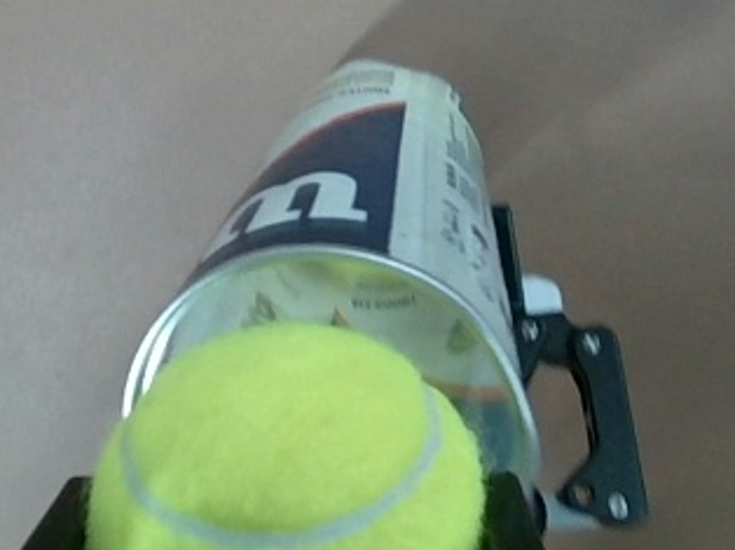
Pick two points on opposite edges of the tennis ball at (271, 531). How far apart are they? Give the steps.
True span ≈ 5.8 cm
Opposite edges: (90, 531), (478, 531)
Apparent span = 478 - 90 = 388 px
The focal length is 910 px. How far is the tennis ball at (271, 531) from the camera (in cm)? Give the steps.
Depth = focal length * true span / apparent span = 910 * 5.8 / 388 = 13.6 cm
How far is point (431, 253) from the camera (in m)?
0.172
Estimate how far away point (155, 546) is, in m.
0.126
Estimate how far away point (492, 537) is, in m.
0.132
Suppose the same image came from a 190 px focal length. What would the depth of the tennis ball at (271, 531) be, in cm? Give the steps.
Depth = focal length * true span / apparent span = 190 * 5.8 / 388 = 2.8 cm
